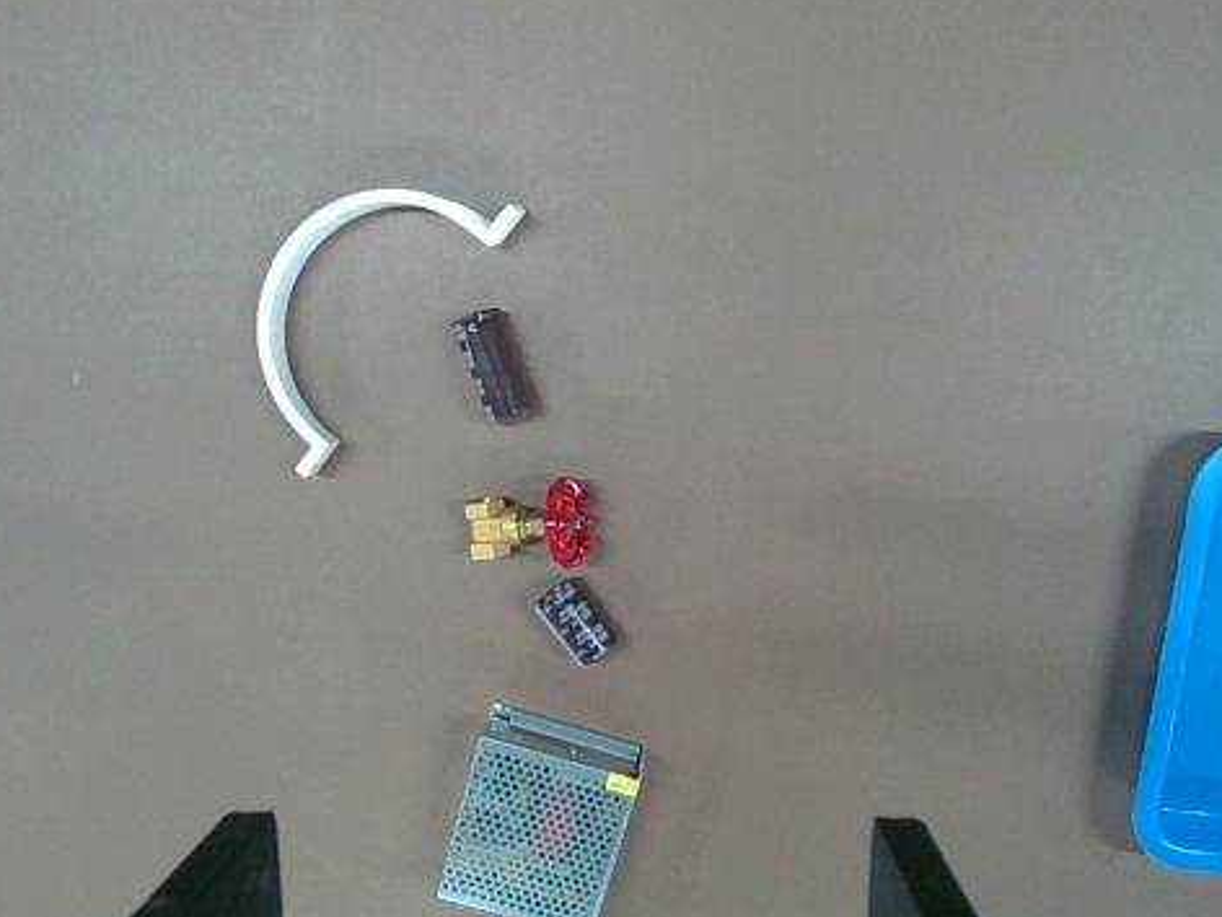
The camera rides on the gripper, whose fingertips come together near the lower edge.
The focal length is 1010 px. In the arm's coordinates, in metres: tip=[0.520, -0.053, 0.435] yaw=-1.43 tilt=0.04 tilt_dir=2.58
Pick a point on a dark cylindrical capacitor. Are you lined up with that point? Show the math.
Dark cylindrical capacitor: pixel (482, 338)
Spot straight below the gripper: (640, 509)
Offset right in the image ≈ -0.087 m
Offset up in the image ≈ 0.102 m
Image right, in the arm's axes = (cos(yaw), sin(yaw)) = (cos(-1.43), sin(-1.43)) = (0.140, -0.990)
Image up, in the arm's axes = (-sin(yaw), cos(yaw)) = (0.990, 0.140)
Move = offset right · image right + offset up · image up = -0.087 · (0.140, -0.990) + 0.102 · (0.990, 0.140) = (0.089, 0.100) m
New position = tip + move = (0.520, -0.053) + (0.089, 0.100) = (0.609, 0.047) m
Length of the move = √(0.089² + 0.100²) = 0.134 m
Lined up (within 0.02 m)? 0.134 ≥ 0.02, so no
